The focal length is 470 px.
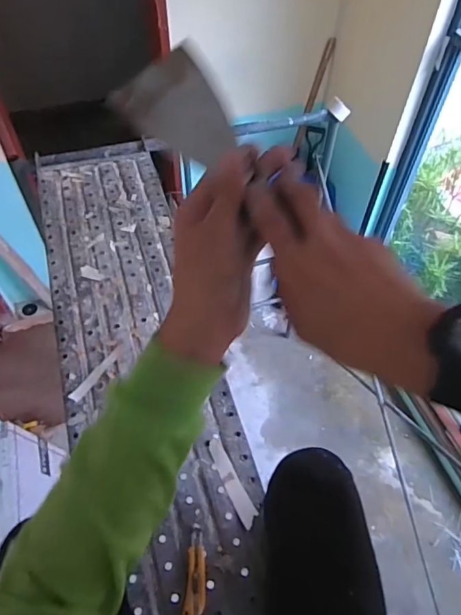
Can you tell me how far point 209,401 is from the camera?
1074mm

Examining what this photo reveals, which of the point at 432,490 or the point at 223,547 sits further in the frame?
the point at 432,490

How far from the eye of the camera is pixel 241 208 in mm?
321

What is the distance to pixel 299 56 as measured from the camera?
2.34 m

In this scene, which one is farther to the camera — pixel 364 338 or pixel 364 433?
pixel 364 433

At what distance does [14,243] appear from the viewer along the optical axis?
245.4cm

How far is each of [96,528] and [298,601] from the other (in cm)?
32.2

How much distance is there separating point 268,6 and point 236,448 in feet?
6.76

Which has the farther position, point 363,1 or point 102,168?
point 363,1

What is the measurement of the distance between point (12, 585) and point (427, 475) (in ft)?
8.01

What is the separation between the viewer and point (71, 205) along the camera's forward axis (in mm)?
1371

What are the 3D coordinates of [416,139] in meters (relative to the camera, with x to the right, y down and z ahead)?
(0.845, -0.762, 2.101)

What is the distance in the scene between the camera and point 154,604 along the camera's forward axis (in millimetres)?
843

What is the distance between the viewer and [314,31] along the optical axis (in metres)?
2.25

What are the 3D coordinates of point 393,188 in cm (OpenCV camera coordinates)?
(81.3, -59.6, 230.9)

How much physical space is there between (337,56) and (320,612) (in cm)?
240.9

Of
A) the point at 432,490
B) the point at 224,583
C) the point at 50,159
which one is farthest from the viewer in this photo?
the point at 432,490

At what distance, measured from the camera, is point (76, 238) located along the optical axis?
130.2 centimetres

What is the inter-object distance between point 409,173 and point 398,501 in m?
1.62

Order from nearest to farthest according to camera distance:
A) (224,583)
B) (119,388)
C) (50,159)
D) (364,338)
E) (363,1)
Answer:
(364,338) → (119,388) → (224,583) → (50,159) → (363,1)

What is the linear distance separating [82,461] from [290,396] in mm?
2436

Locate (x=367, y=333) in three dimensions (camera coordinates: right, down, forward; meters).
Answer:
(0.080, 0.015, 0.269)

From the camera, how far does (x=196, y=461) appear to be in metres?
0.99
